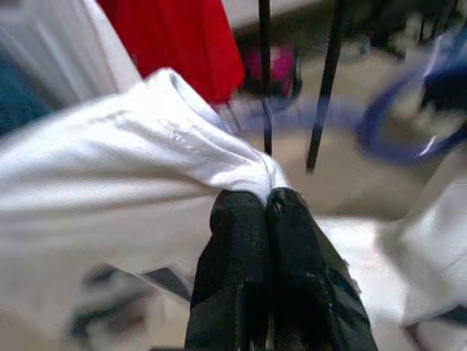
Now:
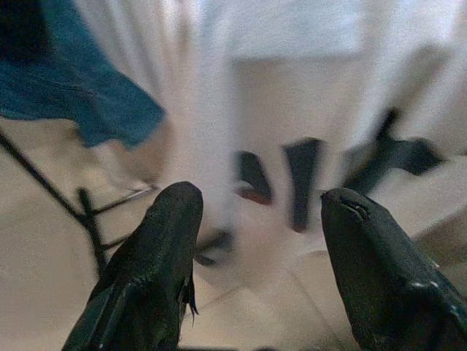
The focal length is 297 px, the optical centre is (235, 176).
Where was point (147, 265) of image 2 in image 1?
on the gripper
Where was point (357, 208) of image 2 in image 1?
on the gripper
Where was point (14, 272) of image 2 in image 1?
out of view
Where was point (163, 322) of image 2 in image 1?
on the gripper
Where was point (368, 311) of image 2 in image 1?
on the gripper
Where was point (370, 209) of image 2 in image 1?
on the gripper
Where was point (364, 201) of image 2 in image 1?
on the gripper
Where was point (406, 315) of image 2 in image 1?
on the gripper
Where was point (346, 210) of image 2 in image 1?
on the gripper
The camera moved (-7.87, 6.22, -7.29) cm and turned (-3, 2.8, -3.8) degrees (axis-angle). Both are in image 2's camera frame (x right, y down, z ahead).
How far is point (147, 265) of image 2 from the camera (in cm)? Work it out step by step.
Match in image 1: it moves with the camera, so can't triangulate
Estimated depth ≈ 6.2 cm
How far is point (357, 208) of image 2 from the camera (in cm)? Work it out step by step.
Match in image 1: it moves with the camera, so can't triangulate
Estimated depth ≈ 8.0 cm
